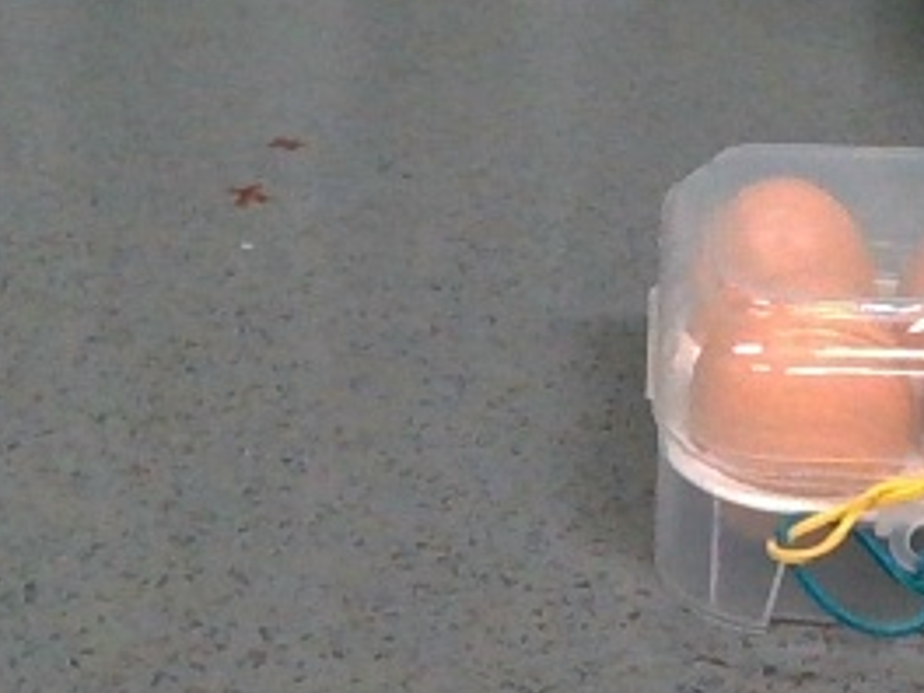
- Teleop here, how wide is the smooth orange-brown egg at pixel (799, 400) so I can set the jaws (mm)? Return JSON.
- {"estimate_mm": 41}
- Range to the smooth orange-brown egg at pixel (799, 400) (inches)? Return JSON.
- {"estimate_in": 9.8}
